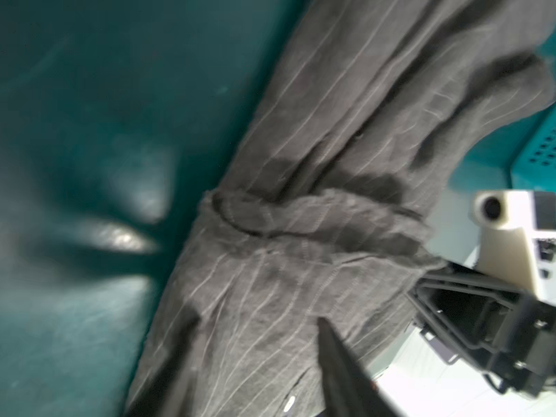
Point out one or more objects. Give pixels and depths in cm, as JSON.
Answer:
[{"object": "cloth", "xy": [327, 181], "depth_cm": 10.5}]

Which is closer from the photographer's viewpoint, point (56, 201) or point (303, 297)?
point (56, 201)

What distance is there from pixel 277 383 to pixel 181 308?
0.285ft

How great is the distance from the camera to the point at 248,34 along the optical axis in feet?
0.232

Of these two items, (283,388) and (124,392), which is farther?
(283,388)

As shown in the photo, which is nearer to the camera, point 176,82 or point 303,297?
point 176,82

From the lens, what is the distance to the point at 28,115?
0.050 meters

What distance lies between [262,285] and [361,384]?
5.1 cm

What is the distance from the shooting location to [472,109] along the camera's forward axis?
0.441ft

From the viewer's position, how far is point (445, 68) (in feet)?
0.327

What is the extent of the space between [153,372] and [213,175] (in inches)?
3.55

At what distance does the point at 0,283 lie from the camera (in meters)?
0.061

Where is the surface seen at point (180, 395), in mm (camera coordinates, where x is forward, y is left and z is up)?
(68, 29, -52)

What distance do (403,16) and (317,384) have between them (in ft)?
0.713

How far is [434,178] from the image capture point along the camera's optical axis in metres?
0.140

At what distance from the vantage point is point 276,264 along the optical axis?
4.16 inches

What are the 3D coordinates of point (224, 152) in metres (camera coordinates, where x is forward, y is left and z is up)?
(0.085, 0.020, 0.020)

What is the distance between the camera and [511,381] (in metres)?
0.182
